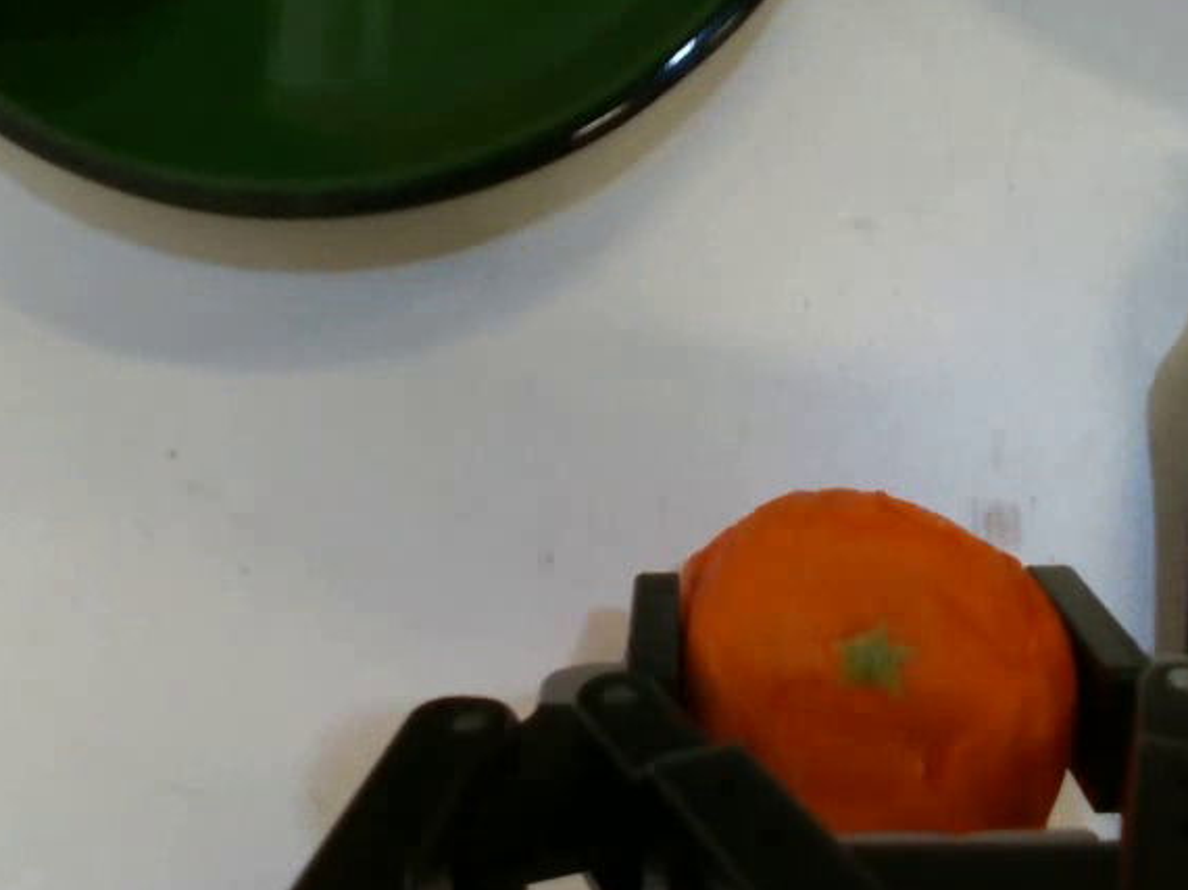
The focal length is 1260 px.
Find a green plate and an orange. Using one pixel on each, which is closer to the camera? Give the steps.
Green plate: pixel (249, 63), depth ≈ 26.4 cm
Orange: pixel (882, 657), depth ≈ 14.7 cm
Depths: 14.7 < 26.4
Answer: orange
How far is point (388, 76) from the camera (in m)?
0.262
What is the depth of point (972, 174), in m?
0.253
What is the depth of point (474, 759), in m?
0.122
